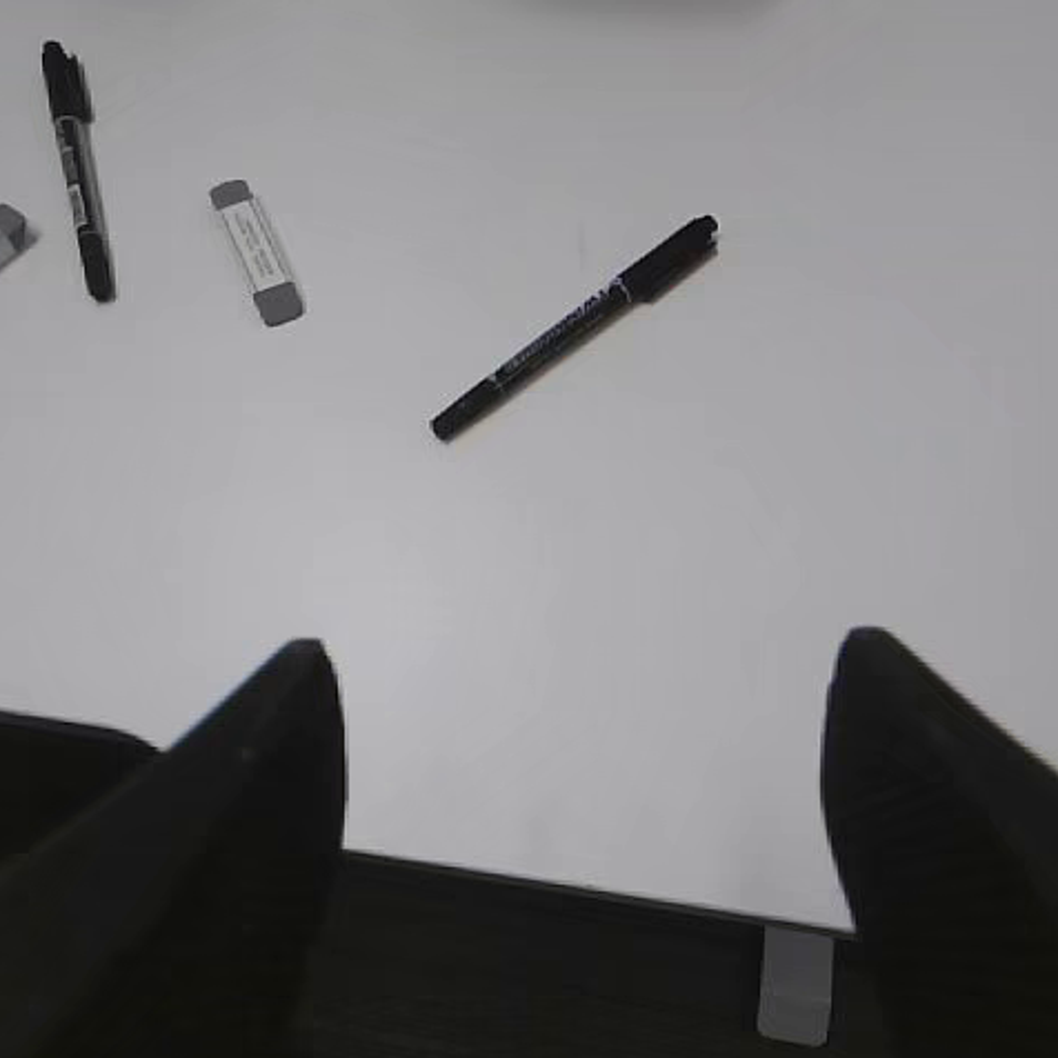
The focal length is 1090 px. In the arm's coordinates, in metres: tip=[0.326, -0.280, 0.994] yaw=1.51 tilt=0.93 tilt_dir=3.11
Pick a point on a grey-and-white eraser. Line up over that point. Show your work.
Grey-and-white eraser: at (254, 243)
Going straight down, the gripper lands at: (607, 950)
Gap right in the image ~ -0.126 m
Gap up in the image ~ 0.247 m
Image right, in the arm's axes = (cos(yaw), sin(yaw)) = (cos(1.51), sin(1.51)) = (0.061, 0.998)
Image up, in the arm's axes = (-sin(yaw), cos(yaw)) = (-0.998, 0.061)
Move = gap right * image right + gap up * image up = -0.126 * (0.061, 0.998) + 0.247 * (-0.998, 0.061) = (-0.254, -0.111) m
New position = tip + move = (0.326, -0.280) + (-0.254, -0.111) = (0.072, -0.391) m
Length of the move = sqrt((-0.254)**2 + (-0.111)**2) = 0.277 m
Lined up before the move (within 0.02 m)? 0.277 >= 0.02, so no
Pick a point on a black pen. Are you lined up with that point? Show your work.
Black pen: at (659, 267)
Going straight down, the gripper lands at: (607, 950)
Gap right in the image ~ 0.025 m
Gap up in the image ~ 0.234 m
Image right, in the arm's axes = (cos(yaw), sin(yaw)) = (cos(1.51), sin(1.51)) = (0.061, 0.998)
Image up, in the arm's axes = (-sin(yaw), cos(yaw)) = (-0.998, 0.061)
Move = gap right * image right + gap up * image up = 0.025 * (0.061, 0.998) + 0.234 * (-0.998, 0.061) = (-0.232, 0.039) m
New position = tip + move = (0.326, -0.280) + (-0.232, 0.039) = (0.094, -0.241) m
Length of the move = sqrt((-0.232)**2 + 0.039**2) = 0.235 m
Lined up (within 0.02 m)? 0.235 >= 0.02, so no
